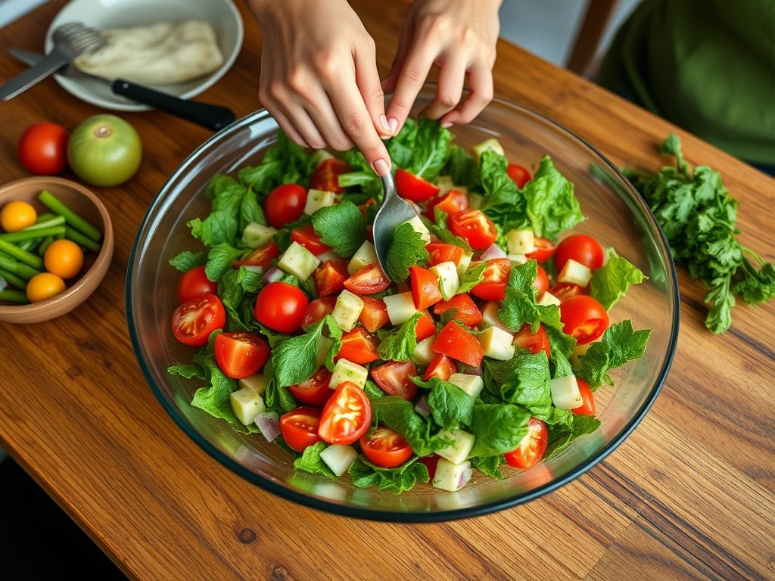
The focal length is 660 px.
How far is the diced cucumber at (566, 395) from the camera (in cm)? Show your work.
Opposite edges: (562, 376), (570, 410)
Actual size ≈ 2.3 cm
Size in the image = √((570 - 562)² + (410 - 376)²) = 35 px
Depth = focal length · actual size / size in the image = 660 · 2.3 / 35 = 43.4 cm
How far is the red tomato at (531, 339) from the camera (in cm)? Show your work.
Opposite edges: (513, 341), (549, 341)
Actual size ≈ 2.5 cm
Size in the image = 549 - 513 = 36 px
Depth = focal length · actual size / size in the image = 660 · 2.5 / 36 = 45.8 cm
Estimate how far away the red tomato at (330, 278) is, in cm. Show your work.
Opposite edges: (329, 259), (329, 295)
Actual size ≈ 2.5 cm
Size in the image = 295 - 259 = 36 px
Depth = focal length · actual size / size in the image = 660 · 2.5 / 36 = 45.8 cm
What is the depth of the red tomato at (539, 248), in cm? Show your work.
Opposite edges: (533, 239), (556, 250)
Actual size ≈ 2.0 cm
Size in the image = √((556 - 533)² + (250 - 239)²) = 25 px
Depth = focal length · actual size / size in the image = 660 · 2.0 / 25 = 52.8 cm
